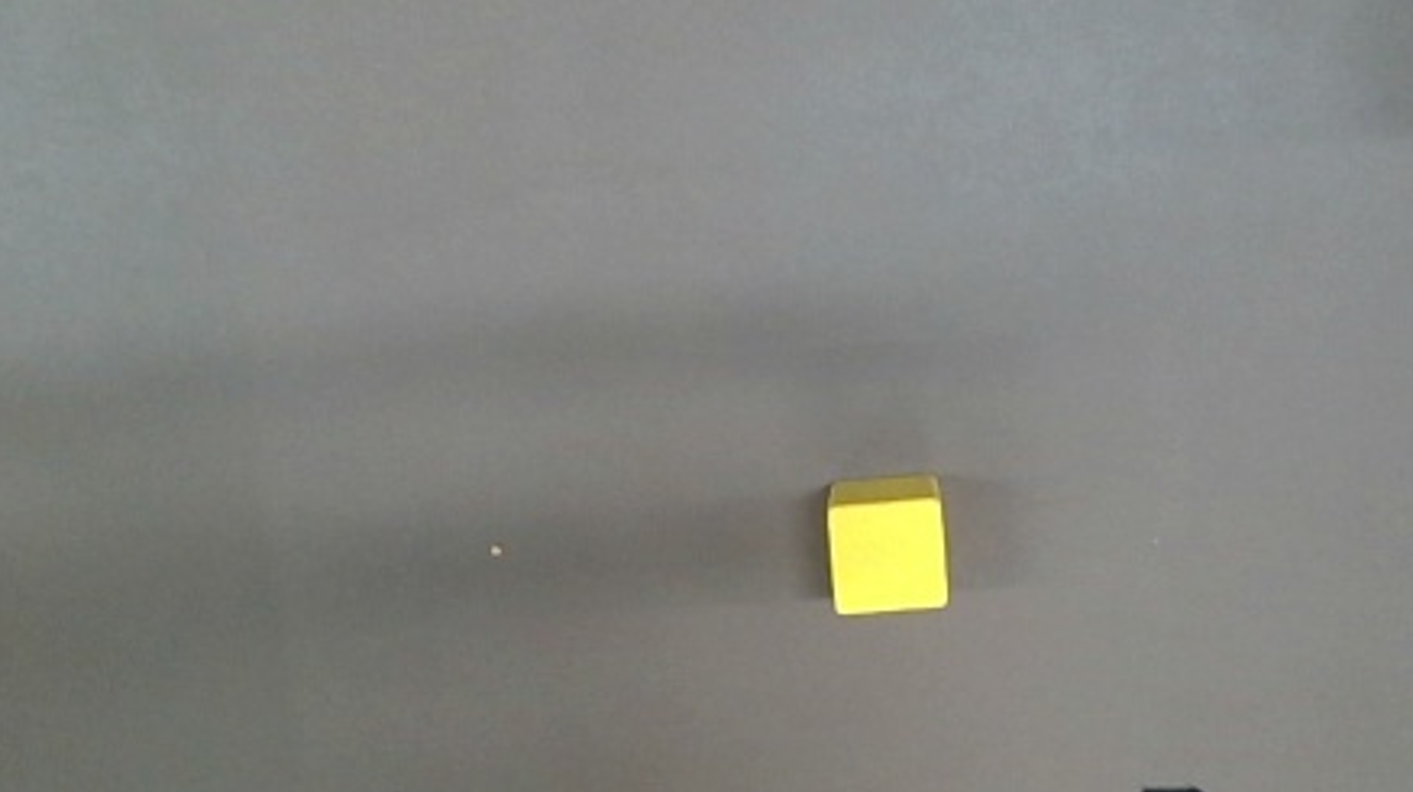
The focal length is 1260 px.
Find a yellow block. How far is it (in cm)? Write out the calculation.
Pixel: (887, 535)
Endpoints: (832, 550), (942, 540)
Size in the image = √((942 − 832)² + (550 − 540)²) = 110 px
Physical size ≈ 4.8 cm
Distance = focal length × physical size / size in the image = 1260 × 4.8 / 110 = 55.0 cm
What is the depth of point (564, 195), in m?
0.569
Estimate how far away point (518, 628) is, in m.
0.598
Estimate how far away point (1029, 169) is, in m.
0.563
